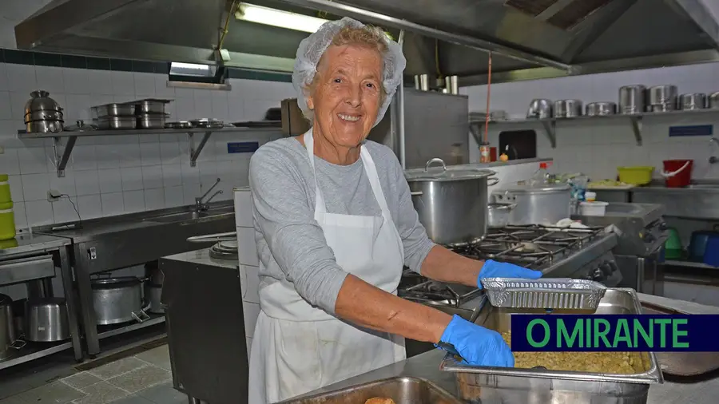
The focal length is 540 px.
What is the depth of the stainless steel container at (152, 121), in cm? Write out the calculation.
Endpoints: (137, 121), (166, 121)
Physical size ~ 24.8 cm
Size in pixels = 166 - 137 = 29 px
Distance = focal length * physical size / size in pixels = 540 * 24.8 / 29 = 461.8 cm
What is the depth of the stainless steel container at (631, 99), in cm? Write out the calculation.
Endpoints: (631, 84), (631, 114)
Physical size ~ 32.1 cm
Size in pixels = 114 - 84 = 30 px
Distance = focal length * physical size / size in pixels = 540 * 32.1 / 30 = 577.8 cm
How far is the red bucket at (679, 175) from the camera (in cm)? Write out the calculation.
Endpoints: (662, 171), (692, 171)
Physical size ~ 31.3 cm
Size in pixels = 692 - 662 = 30 px
Distance = focal length * physical size / size in pixels = 540 * 31.3 / 30 = 563.4 cm
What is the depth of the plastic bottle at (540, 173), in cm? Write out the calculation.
Endpoints: (543, 161), (538, 186)
Physical size ~ 18.1 cm
Size in pixels = sqrt((543 - 538)**2 + (186 - 161)**2) = 25 px
Distance = focal length * physical size / size in pixels = 540 * 18.1 / 25 = 391.0 cm
